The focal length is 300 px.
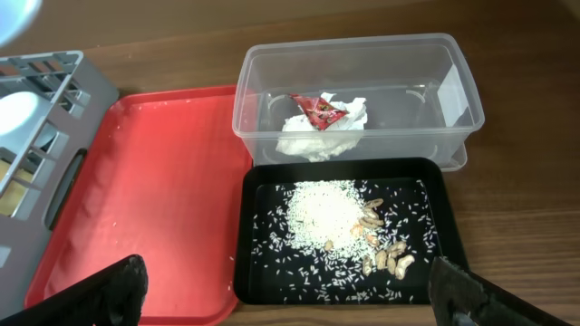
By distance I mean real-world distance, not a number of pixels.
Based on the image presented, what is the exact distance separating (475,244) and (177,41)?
0.706 meters

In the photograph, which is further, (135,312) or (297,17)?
(297,17)

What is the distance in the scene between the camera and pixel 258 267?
1.277ft

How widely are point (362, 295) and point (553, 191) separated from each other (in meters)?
0.295

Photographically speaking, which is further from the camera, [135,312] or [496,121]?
[496,121]

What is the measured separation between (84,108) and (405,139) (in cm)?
54.0

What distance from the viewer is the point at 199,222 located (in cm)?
43.5

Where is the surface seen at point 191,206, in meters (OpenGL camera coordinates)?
(-0.146, -0.069, -0.450)

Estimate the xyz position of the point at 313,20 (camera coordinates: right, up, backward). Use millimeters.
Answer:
(58, 321, -662)

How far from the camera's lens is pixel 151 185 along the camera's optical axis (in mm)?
479

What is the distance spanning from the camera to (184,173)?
484 mm

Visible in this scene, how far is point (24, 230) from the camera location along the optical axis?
1.341 feet

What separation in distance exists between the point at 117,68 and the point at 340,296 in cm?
66.0

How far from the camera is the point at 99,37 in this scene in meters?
0.703

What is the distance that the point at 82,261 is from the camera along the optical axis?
0.425 meters

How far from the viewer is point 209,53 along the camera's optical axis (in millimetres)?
645

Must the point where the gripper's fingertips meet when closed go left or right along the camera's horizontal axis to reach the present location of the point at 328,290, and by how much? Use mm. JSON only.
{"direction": "right", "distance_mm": 51}

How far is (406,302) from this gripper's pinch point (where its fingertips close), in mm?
317

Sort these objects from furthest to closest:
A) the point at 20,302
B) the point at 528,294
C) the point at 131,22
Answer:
1. the point at 131,22
2. the point at 20,302
3. the point at 528,294

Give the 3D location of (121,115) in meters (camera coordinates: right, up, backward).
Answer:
(-0.325, 0.092, -0.574)

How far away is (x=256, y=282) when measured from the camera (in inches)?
14.96

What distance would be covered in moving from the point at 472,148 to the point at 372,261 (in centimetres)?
23.6

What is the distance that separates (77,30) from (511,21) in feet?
3.109

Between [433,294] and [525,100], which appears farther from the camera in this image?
[525,100]

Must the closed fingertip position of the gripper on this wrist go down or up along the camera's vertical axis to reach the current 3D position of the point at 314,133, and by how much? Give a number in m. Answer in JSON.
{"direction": "up", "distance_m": 0.071}

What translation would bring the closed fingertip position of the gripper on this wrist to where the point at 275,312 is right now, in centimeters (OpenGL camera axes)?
(-1.5, -14.9, -26.2)

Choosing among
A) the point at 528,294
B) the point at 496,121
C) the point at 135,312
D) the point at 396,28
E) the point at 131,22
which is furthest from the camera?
the point at 131,22
